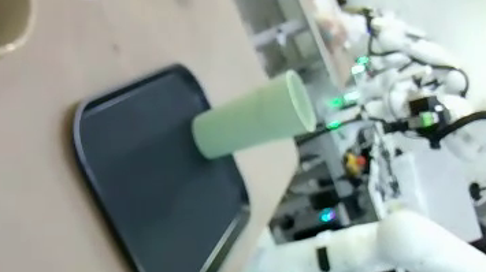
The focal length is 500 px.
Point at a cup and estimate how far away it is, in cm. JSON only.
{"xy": [277, 111], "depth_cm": 64.2}
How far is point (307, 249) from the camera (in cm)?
106.7
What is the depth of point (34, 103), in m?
0.445
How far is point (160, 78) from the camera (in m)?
0.669
